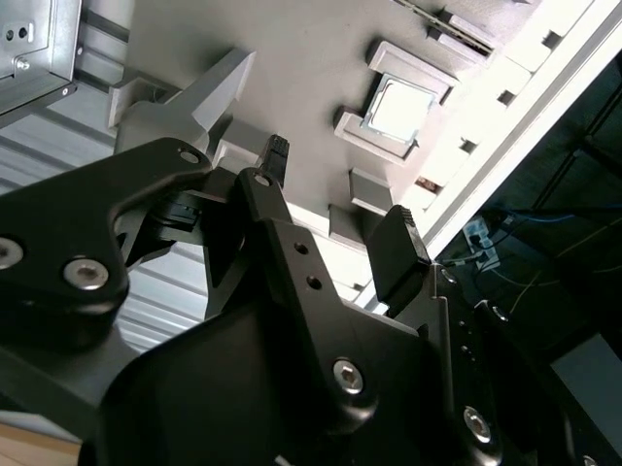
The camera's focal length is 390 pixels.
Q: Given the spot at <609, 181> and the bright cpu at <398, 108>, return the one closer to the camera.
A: bright cpu at <398, 108>
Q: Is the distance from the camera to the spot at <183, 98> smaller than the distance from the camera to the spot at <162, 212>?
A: No
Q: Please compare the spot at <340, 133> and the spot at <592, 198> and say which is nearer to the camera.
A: spot at <340, 133>
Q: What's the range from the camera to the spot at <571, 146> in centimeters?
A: 110.2
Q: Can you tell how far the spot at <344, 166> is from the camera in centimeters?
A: 28.5
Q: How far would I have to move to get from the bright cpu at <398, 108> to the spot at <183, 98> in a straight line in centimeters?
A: 14.5
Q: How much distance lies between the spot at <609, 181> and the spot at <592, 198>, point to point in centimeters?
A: 6.6
